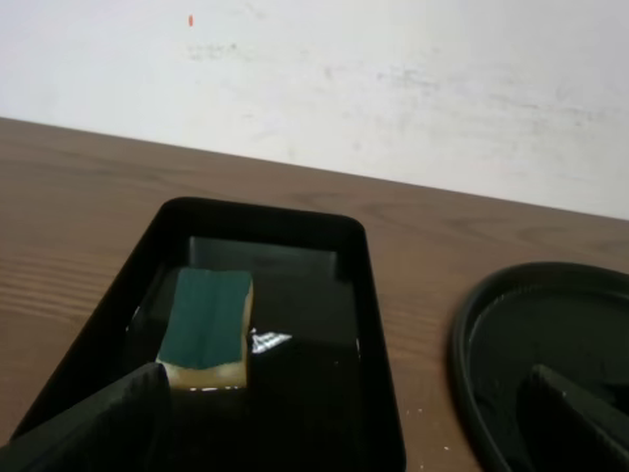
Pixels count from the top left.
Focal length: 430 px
What's the camera's distance to the point at (x=42, y=371) (millimetres)?
Around 282 mm
is the point at (x=465, y=258) nearer to camera compared to the point at (x=551, y=194)
Reply YES or NO.
YES
Between the point at (x=123, y=412) and the point at (x=188, y=265), how far is it (millimetres)?
Around 323 mm
Tell me whether the point at (x=188, y=265) is closer to the camera than the point at (x=400, y=134). Reply YES or NO.
YES
